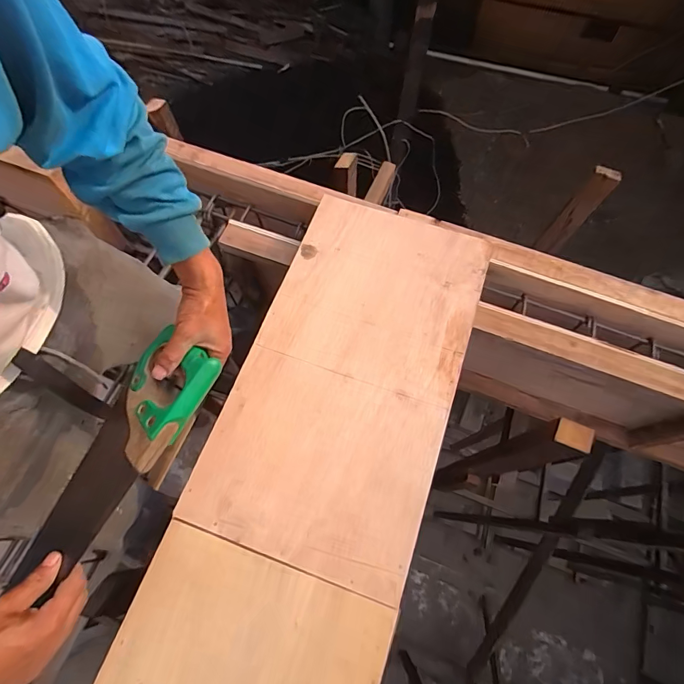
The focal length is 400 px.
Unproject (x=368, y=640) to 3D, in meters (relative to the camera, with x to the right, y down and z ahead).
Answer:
(0.042, 0.468, 0.633)

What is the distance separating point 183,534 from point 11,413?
1.188ft

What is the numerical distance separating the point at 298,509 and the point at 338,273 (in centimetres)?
47.8

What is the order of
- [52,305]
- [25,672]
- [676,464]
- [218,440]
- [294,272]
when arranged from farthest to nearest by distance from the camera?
[676,464] → [294,272] → [218,440] → [52,305] → [25,672]

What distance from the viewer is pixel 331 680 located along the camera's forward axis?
61.8 centimetres

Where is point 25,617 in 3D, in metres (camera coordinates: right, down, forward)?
(-0.289, 0.251, 0.368)

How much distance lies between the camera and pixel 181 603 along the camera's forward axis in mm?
675

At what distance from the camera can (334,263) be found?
0.884 metres

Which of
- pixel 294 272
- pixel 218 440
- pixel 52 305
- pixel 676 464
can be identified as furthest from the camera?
pixel 676 464

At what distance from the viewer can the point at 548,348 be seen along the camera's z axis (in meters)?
0.879

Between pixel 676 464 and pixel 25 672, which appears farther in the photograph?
pixel 676 464

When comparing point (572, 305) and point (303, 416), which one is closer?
point (303, 416)

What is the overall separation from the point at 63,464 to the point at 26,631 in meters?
0.290

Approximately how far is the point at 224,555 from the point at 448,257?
2.423 ft

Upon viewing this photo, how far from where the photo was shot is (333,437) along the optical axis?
2.436 feet

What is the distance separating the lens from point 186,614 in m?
0.666

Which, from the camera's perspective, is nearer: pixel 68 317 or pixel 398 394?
pixel 68 317

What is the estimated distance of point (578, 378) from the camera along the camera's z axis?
3.401ft

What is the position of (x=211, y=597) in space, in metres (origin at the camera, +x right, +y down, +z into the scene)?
(-0.220, 0.433, 0.684)

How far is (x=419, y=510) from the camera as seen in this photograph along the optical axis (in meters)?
0.697

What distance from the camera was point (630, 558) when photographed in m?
2.103

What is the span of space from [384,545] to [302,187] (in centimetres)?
82.6

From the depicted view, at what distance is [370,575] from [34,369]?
568 millimetres
